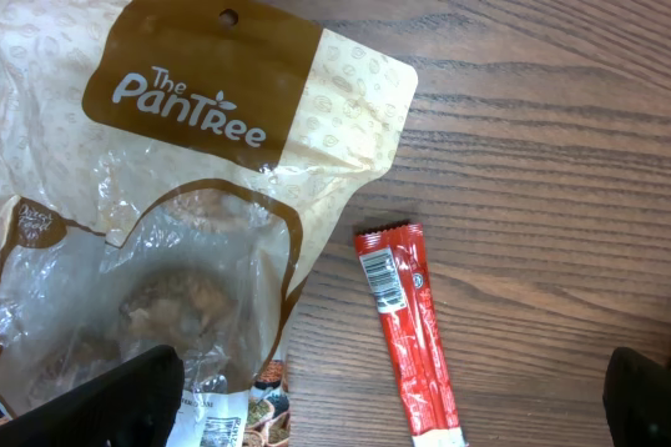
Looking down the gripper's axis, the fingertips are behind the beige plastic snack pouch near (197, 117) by 7.9 centimeters.
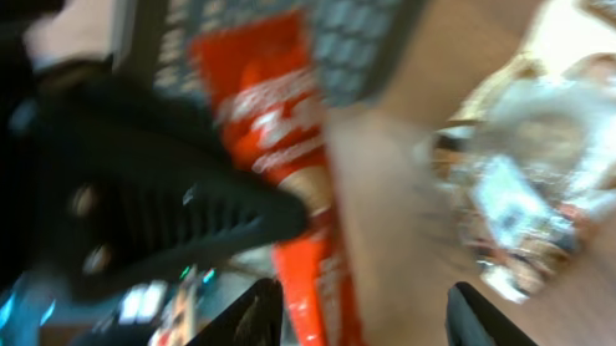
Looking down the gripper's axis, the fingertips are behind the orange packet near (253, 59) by 4.1 centimeters.
